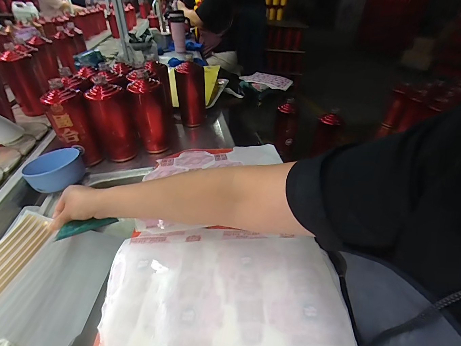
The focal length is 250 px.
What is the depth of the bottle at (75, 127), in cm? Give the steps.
Opposite edges: (53, 78), (89, 166)
True size ~ 21.8 cm
Apparent size = sqrt((89 - 53)**2 + (166 - 78)**2) = 95 px
Distance from the camera = focal length * true size / apparent size = 250 * 21.8 / 95 = 57.4 cm
